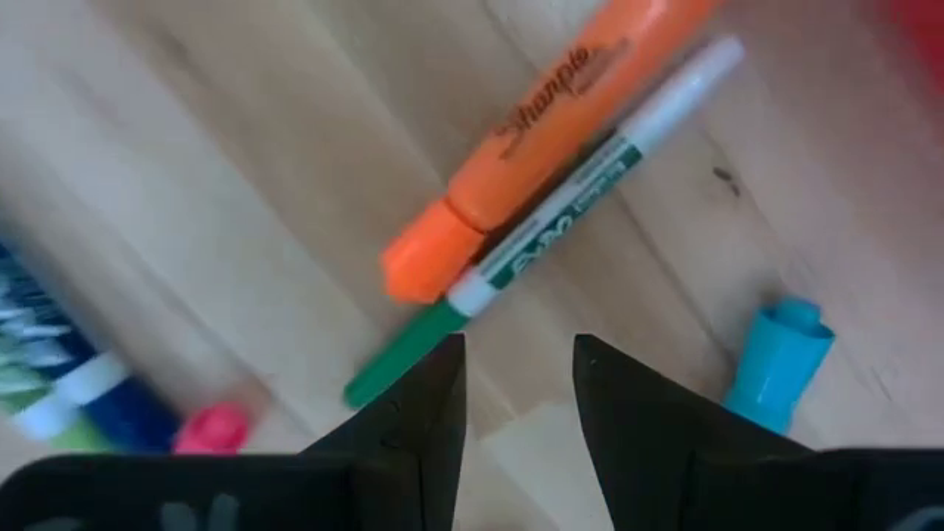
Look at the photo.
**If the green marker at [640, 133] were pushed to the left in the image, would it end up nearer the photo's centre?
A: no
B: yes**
B

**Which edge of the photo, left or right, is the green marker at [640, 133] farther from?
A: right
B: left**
B

